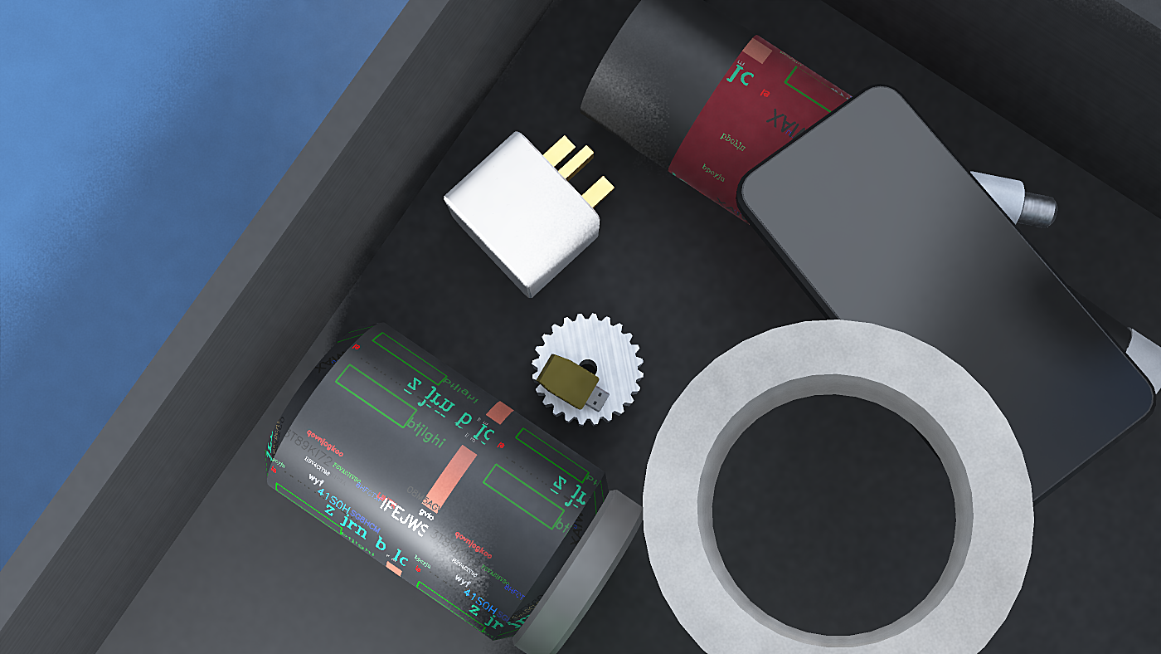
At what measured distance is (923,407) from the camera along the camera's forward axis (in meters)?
0.348

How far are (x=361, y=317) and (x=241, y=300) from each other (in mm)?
114

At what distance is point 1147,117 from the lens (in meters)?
0.435

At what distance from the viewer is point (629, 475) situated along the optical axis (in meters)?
0.484

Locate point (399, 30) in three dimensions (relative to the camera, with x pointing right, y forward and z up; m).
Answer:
(-0.056, 0.382, 0.091)

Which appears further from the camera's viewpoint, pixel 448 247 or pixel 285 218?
pixel 448 247

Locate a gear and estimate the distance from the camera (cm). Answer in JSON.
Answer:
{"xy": [597, 353], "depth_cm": 46.8}

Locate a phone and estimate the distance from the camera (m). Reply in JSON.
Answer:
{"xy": [944, 276], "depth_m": 0.406}

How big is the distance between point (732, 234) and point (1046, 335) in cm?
13.7

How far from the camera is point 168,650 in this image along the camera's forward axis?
1.559ft

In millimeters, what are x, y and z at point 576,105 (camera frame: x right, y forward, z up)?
(-2, 500, 89)

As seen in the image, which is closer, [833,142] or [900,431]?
[833,142]

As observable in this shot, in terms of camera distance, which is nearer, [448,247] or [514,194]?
[514,194]

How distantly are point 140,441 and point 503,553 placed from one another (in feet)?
0.394

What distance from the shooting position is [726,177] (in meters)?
0.450

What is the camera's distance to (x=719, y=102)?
44.0 cm

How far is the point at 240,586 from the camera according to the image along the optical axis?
478 mm

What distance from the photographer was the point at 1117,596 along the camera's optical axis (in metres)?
0.480

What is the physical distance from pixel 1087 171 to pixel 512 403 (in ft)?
0.813
